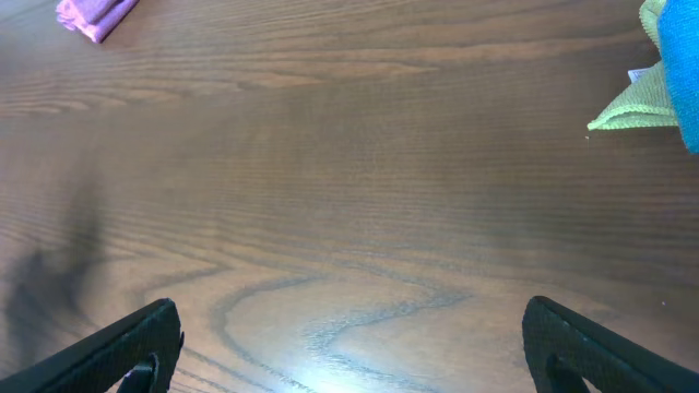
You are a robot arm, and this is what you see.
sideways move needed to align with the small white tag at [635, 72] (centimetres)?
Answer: right 19.4
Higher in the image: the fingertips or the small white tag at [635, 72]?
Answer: the small white tag at [635, 72]
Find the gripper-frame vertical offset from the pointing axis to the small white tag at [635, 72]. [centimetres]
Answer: up 4.8
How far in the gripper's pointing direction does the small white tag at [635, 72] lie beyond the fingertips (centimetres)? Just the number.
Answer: 17.9
